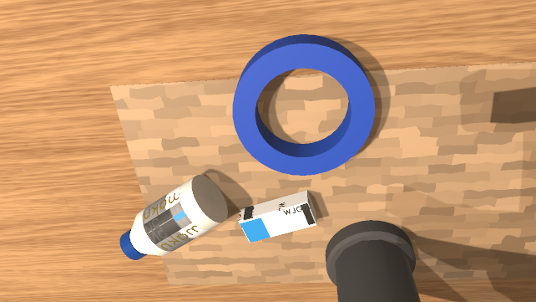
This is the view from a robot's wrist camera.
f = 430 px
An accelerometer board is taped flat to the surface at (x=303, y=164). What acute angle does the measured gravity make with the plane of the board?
approximately 90°
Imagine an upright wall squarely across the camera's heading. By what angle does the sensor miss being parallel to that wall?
approximately 61°
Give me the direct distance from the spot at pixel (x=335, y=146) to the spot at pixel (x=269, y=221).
approximately 10.0 cm
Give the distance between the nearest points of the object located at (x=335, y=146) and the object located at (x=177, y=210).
approximately 5.8 cm
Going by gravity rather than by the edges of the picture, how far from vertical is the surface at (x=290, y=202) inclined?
approximately 1°
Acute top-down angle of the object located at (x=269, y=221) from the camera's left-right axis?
approximately 21°
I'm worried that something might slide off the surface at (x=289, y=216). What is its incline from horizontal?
approximately 0°
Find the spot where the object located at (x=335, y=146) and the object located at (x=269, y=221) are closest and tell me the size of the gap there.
approximately 3.1 cm
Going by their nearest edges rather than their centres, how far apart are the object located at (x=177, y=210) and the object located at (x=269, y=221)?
approximately 1.3 cm
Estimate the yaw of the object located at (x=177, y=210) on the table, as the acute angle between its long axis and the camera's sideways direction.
approximately 36°
